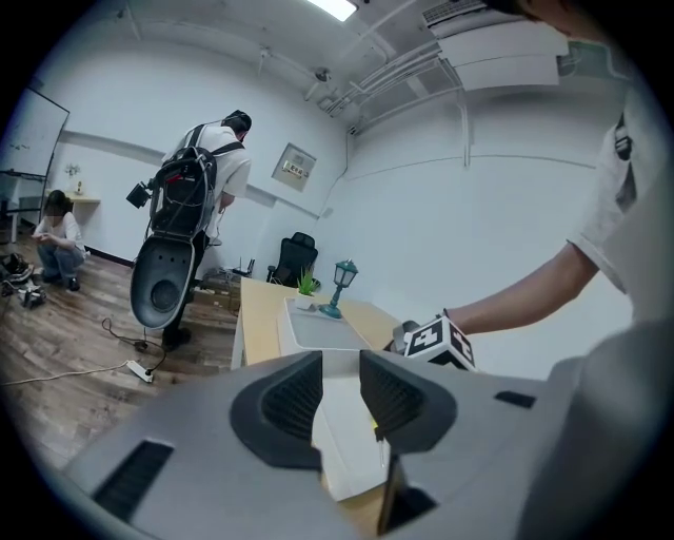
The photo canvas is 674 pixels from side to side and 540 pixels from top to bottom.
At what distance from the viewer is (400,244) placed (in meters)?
1.265

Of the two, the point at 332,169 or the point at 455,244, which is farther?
the point at 332,169

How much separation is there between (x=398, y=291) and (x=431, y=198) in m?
0.798

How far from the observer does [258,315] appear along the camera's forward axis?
47.5 centimetres

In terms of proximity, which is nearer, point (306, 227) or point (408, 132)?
point (408, 132)

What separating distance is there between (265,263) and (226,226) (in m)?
0.700

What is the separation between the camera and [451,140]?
100.0cm

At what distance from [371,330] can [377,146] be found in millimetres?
2211

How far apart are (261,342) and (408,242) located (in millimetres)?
1214

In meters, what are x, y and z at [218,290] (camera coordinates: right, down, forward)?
(-1.435, 0.241, 1.625)

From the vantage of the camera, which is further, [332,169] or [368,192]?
[332,169]

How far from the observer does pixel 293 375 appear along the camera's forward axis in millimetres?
76

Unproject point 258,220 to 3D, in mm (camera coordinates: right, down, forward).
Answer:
(-1054, -649, 1907)

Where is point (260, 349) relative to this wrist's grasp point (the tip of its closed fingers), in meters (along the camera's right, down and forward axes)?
(-0.196, 0.137, 0.227)

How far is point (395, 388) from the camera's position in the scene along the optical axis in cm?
6.9

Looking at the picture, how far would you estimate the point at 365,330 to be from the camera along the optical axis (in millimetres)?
693

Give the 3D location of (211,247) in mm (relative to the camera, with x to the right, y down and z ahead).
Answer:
(-1598, -289, 1668)

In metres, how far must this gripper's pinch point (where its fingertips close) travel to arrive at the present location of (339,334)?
0.303

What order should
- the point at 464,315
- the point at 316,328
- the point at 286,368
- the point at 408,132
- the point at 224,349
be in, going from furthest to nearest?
the point at 408,132
the point at 224,349
the point at 316,328
the point at 464,315
the point at 286,368

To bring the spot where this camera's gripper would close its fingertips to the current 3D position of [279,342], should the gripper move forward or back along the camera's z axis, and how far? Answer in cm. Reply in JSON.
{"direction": "forward", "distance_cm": 28.3}

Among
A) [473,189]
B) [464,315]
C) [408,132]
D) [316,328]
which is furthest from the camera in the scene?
[408,132]

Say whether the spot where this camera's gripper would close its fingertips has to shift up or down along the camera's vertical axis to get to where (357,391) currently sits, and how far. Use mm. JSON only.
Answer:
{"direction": "down", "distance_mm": 211}

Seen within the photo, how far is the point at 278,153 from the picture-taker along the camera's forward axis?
172.5cm

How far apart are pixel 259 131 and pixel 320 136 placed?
0.864 metres

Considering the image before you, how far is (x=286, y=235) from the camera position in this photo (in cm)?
213.2

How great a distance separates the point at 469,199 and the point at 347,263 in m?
1.081

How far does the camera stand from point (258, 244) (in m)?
1.981
